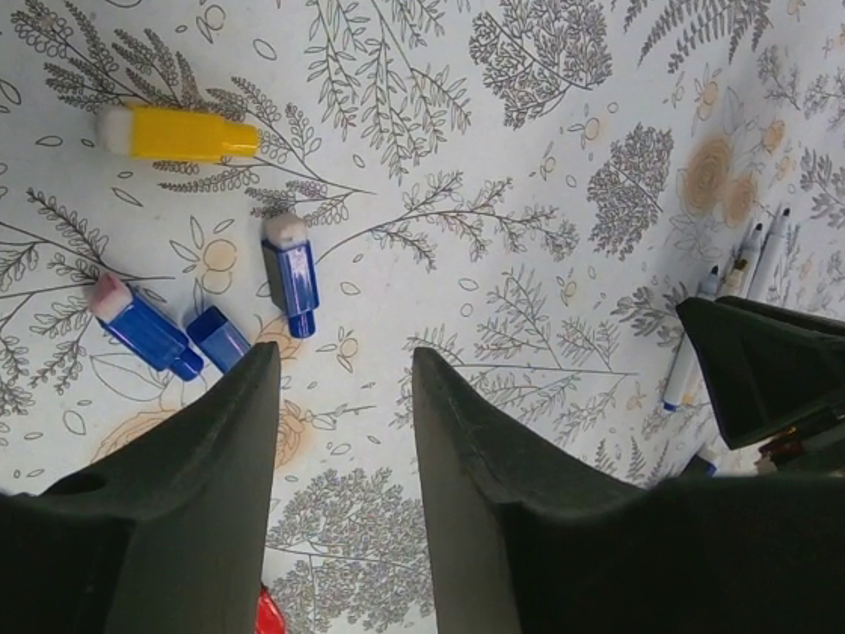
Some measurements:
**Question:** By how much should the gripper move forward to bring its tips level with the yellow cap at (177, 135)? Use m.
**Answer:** 0.054

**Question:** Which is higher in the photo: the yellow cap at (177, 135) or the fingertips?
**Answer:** the yellow cap at (177, 135)

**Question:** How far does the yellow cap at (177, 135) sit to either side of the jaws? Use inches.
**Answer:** left by 1.8

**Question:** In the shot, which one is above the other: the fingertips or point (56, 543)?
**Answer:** the fingertips

